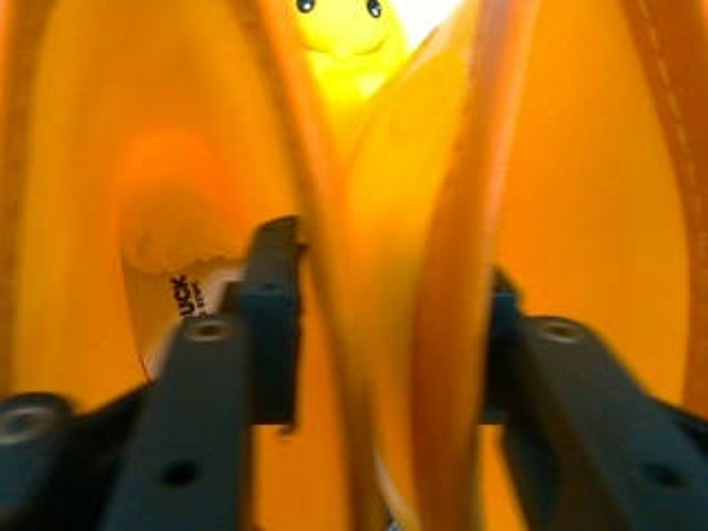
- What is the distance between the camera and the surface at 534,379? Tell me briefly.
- 2.8 inches.
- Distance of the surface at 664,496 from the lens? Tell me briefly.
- 1.9 inches, roughly.
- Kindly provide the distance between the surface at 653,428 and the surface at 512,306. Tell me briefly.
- About 1.2 inches apart.
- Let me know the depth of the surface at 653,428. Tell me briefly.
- Maybe 2.3 inches.
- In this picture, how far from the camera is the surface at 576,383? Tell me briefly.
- Looks like 2.6 inches.
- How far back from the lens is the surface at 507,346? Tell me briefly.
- Roughly 3.2 inches from the viewpoint.
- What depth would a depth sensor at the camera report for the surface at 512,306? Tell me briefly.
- 3.3 inches.
